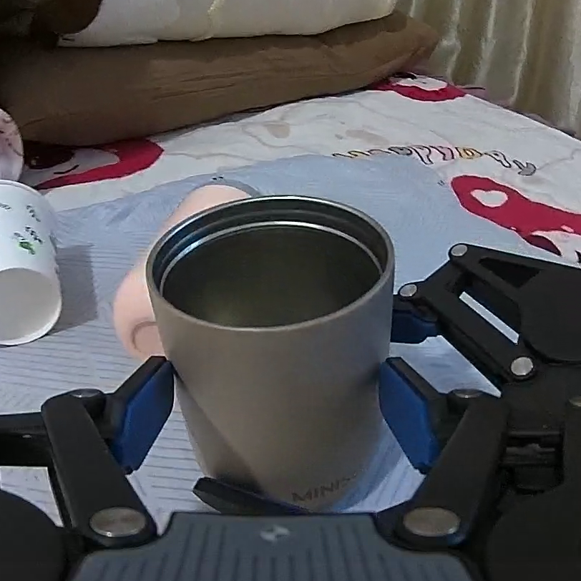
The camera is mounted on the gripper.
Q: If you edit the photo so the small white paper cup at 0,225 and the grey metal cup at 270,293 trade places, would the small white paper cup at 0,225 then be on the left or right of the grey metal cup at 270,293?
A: right
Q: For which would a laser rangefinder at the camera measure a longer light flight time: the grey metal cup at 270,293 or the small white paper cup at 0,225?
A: the small white paper cup
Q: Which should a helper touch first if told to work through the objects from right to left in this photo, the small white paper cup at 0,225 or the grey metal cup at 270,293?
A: the grey metal cup
